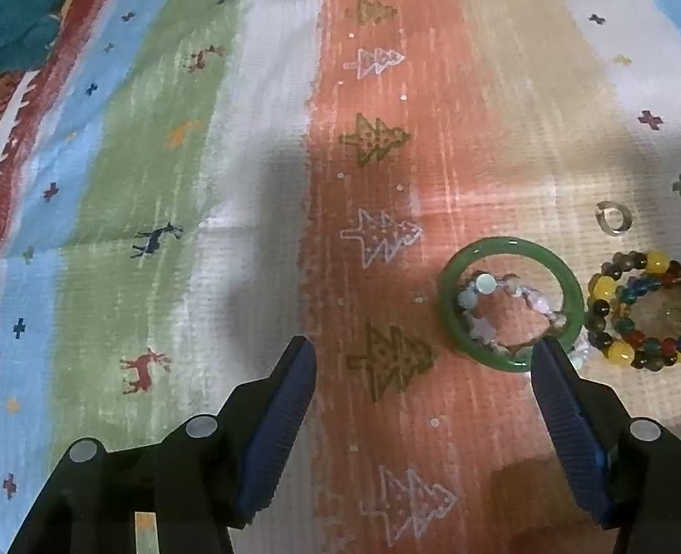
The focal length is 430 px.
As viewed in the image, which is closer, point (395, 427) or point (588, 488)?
point (588, 488)

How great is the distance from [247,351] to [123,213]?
138 mm

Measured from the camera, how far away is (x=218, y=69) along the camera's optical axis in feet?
0.988

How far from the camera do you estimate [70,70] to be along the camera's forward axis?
1.169 feet

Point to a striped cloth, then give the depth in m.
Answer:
(191, 106), 0.292 m

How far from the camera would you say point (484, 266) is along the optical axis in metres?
0.213

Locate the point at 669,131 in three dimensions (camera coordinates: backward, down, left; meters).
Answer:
(-0.217, -0.097, -0.220)

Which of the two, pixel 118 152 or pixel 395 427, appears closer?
pixel 395 427

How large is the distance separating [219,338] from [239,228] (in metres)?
0.064

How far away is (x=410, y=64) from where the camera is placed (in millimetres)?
270

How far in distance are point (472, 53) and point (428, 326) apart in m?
0.199

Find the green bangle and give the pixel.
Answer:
[456,278]

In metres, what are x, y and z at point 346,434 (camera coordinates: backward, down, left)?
(-0.193, 0.073, -0.001)

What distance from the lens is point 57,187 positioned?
29.6 cm

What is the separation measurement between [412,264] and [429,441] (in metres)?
0.089

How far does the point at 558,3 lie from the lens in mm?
275

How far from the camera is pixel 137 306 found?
0.240 metres

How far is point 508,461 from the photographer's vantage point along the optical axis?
0.177 meters

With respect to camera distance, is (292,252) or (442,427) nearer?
(442,427)
